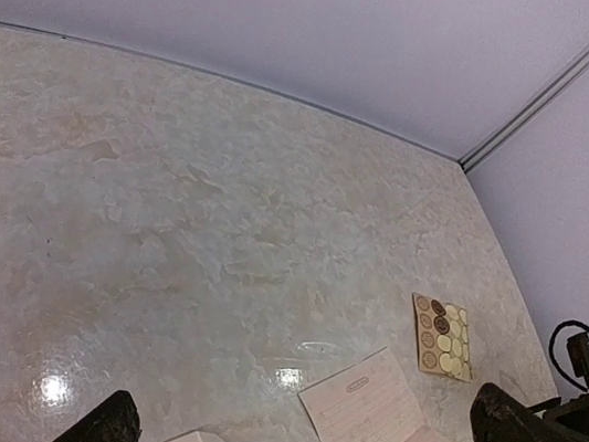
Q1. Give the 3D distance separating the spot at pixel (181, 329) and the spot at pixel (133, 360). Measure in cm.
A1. Just about 5.3 cm.

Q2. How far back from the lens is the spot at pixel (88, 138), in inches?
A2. Around 14.5 in.

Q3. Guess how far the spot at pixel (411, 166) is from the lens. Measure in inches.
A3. The spot at pixel (411, 166) sits about 28.5 in away.

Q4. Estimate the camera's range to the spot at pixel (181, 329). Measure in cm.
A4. Close to 31.8 cm.

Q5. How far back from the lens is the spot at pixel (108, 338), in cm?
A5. Somewhere near 27.9 cm.

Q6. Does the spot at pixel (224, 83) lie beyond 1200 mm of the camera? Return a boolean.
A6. False

